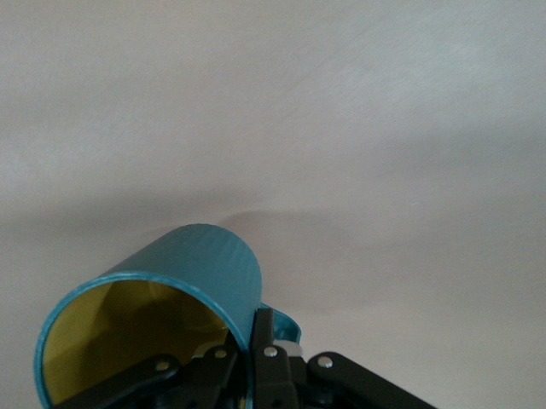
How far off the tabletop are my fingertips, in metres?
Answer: 0.098 m
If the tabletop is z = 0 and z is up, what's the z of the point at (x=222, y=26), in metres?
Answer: 0.000 m
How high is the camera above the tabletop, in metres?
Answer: 0.246 m
